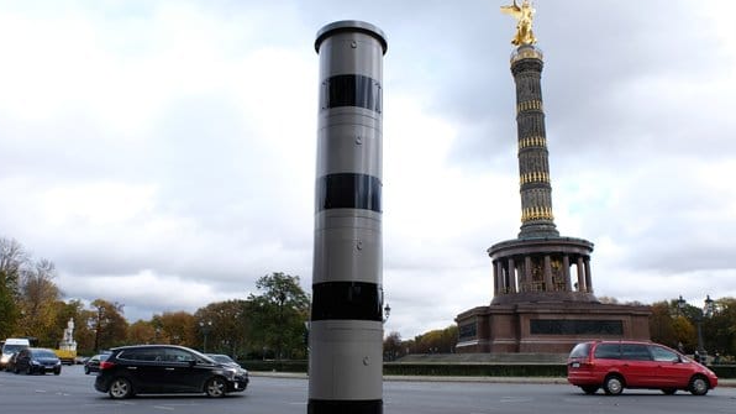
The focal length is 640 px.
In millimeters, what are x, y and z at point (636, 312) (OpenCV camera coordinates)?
(21735, 8492, 52365)

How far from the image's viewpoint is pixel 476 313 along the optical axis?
56.5m

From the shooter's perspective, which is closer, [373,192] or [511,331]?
[373,192]

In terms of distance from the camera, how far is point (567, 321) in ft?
169

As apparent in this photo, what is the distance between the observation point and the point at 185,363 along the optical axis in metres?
19.9

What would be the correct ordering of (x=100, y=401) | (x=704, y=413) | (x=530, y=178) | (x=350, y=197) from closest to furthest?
(x=350, y=197), (x=704, y=413), (x=100, y=401), (x=530, y=178)

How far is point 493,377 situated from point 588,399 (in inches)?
657

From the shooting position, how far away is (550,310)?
5208 centimetres

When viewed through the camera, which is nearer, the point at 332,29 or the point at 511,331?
the point at 332,29

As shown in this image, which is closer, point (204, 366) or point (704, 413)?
point (704, 413)

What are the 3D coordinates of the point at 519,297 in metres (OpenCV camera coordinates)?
(13.43, 8.00, 57.34)

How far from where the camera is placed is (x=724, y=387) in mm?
29086

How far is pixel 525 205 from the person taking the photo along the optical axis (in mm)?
62839

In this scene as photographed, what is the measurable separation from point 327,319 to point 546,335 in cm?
4800

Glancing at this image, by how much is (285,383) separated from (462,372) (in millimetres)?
11896

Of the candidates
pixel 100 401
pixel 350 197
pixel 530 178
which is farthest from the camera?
pixel 530 178

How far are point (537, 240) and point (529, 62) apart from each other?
19630mm

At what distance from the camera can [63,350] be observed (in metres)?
73.8

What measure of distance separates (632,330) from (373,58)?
166 feet

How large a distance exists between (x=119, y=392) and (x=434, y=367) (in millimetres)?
24793

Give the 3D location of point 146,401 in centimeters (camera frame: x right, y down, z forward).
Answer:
(-630, 551, 1827)

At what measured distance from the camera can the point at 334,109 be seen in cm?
713

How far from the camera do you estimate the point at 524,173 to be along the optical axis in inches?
2516
